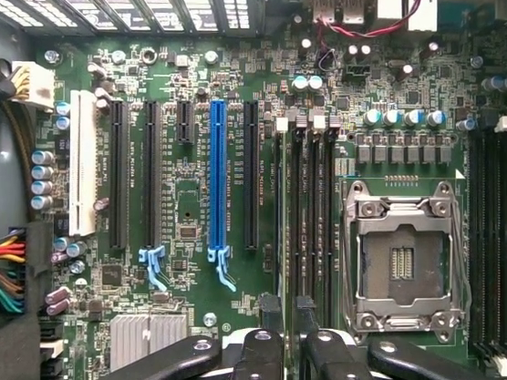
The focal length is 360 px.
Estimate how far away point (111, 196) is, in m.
0.216
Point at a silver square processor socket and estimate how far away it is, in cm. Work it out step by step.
Position in the image: (402, 259)
Endpoints: (405, 330), (406, 196)
Size in pixels = sqrt((406 - 405)^2 + (330 - 196)^2) = 134 px
Physical size ≈ 8.5 cm
Distance = focal length * physical size / size in pixels = 360 * 8.5 / 134 = 22.8 cm
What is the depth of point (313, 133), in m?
0.223
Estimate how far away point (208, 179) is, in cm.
22.9
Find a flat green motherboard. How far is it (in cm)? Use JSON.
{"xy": [189, 212], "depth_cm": 22.8}
